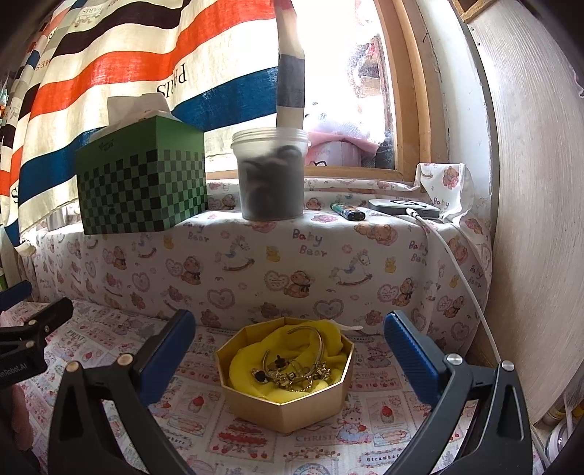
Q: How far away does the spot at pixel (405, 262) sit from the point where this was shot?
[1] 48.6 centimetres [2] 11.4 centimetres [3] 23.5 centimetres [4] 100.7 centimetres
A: 3
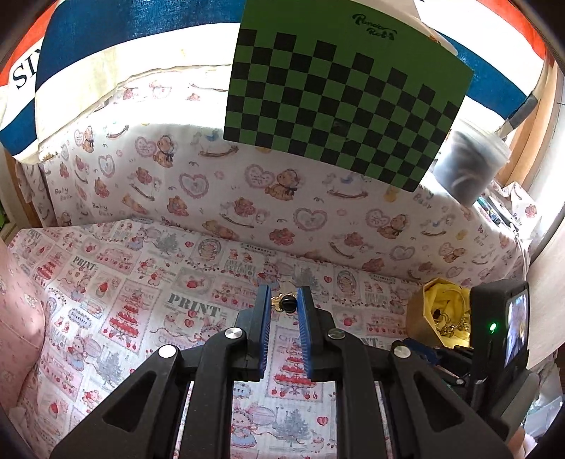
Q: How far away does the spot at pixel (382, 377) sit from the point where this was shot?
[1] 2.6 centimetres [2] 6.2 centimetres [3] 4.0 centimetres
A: 2
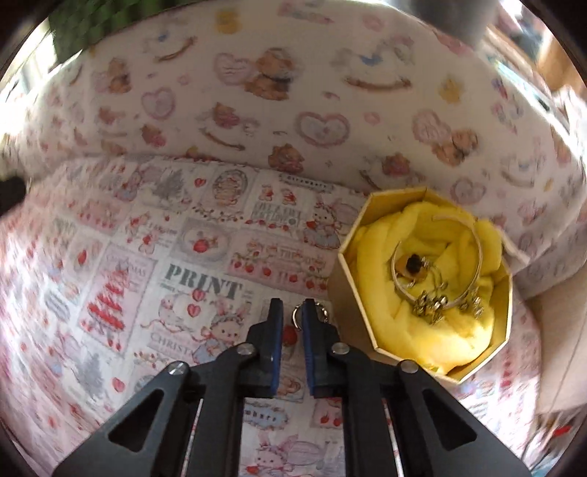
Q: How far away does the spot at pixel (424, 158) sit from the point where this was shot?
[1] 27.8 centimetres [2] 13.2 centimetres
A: 2
